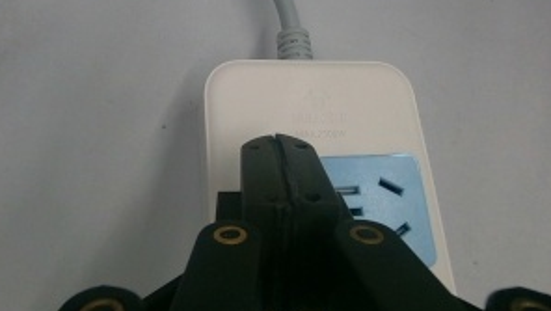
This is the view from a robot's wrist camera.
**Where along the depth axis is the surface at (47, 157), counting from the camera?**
Roughly 13.2cm from the viewpoint.

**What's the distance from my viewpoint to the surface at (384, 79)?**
Maybe 13.7cm.

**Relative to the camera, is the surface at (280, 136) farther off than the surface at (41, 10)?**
No.

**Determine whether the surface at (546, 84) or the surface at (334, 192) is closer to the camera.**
The surface at (334, 192), it seems.

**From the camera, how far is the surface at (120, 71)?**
I'd estimate 14.7cm.

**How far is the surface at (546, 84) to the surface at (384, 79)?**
~10.0cm

